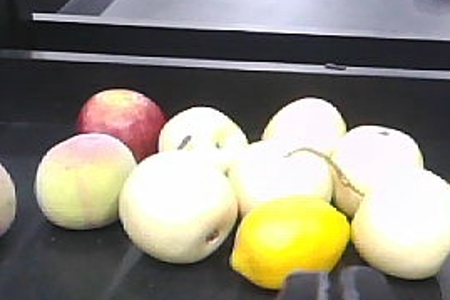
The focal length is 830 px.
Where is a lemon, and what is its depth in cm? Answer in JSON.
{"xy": [293, 233], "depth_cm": 57.5}
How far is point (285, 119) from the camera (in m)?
0.71
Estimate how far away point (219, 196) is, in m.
0.61
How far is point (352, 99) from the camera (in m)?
0.82
